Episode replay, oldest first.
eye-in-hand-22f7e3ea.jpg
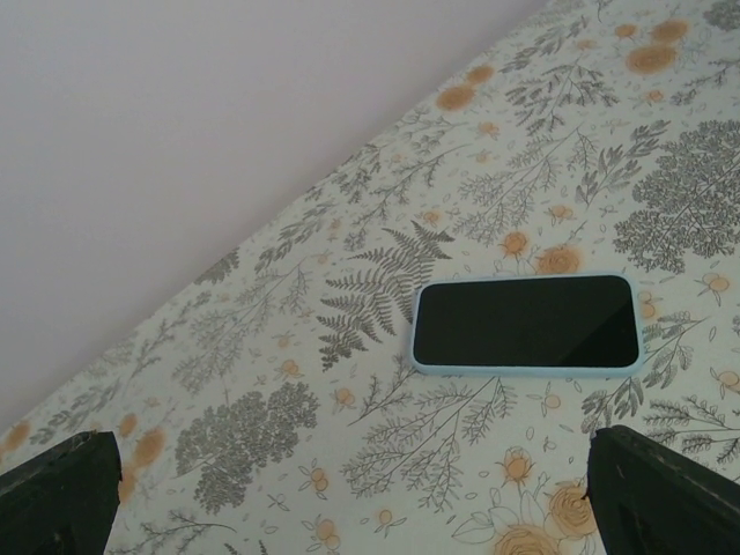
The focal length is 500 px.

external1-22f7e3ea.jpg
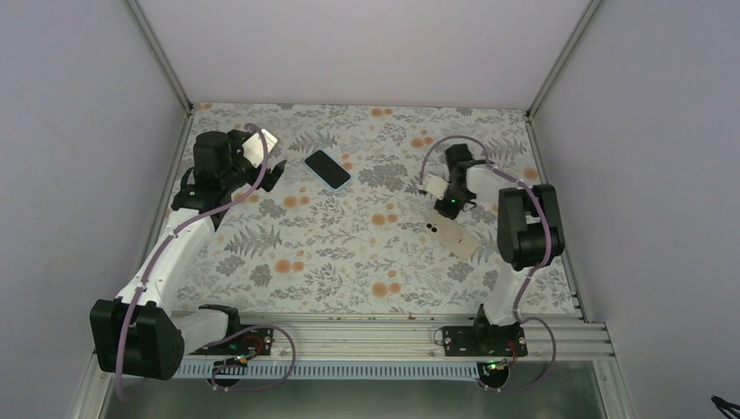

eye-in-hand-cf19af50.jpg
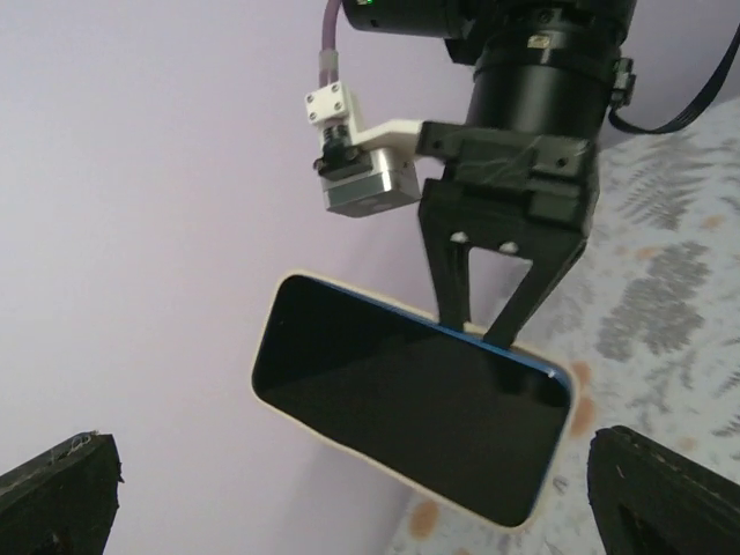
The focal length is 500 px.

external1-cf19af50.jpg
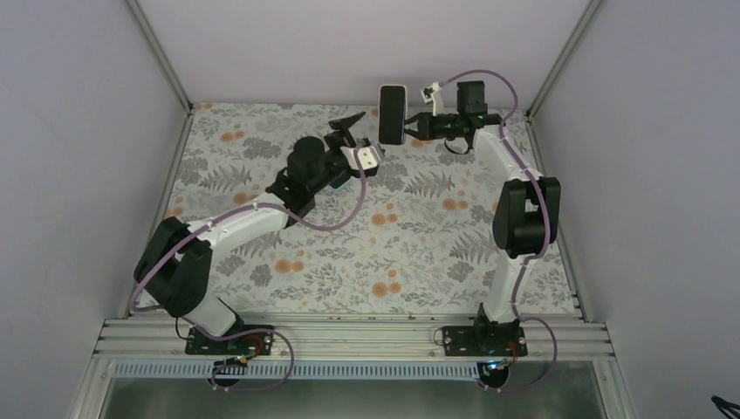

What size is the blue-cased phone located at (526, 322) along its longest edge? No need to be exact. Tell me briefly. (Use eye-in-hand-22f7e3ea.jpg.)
The longest visible dimension of the blue-cased phone located at (526, 322) is 15 centimetres.
